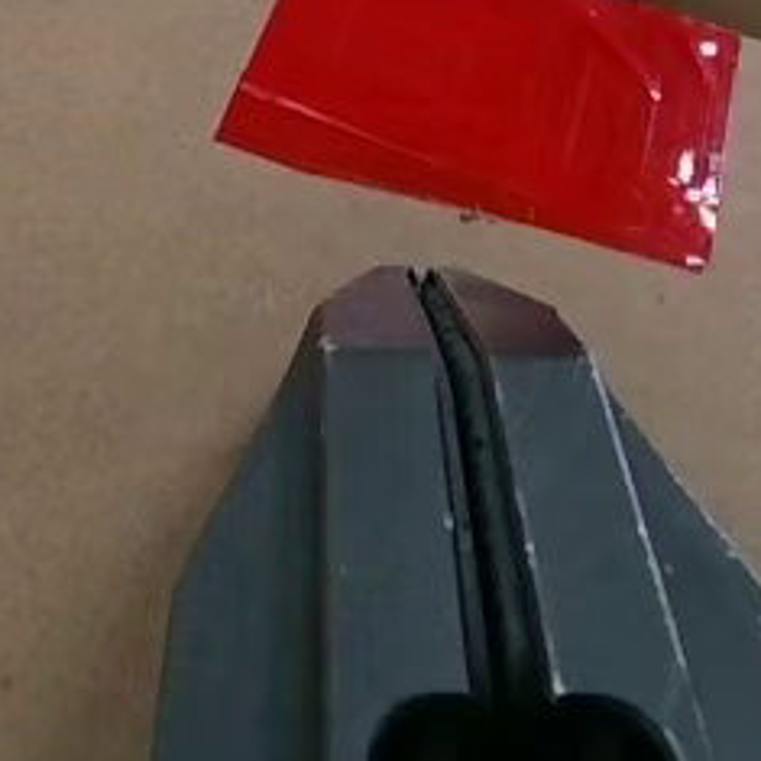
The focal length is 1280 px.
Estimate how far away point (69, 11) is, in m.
0.12
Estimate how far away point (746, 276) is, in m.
0.11
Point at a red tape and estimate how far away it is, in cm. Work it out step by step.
Position in the image: (425, 66)
Opposite edges: (269, 19), (721, 170)
Span in the image = √((721 − 269)² + (170 − 19)²) = 477 px
Physical span ≈ 4.4 cm
Distance from the camera = focal length × physical span / span in the image = 1280 × 4.4 / 477 = 11.8 cm
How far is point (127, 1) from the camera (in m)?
0.12
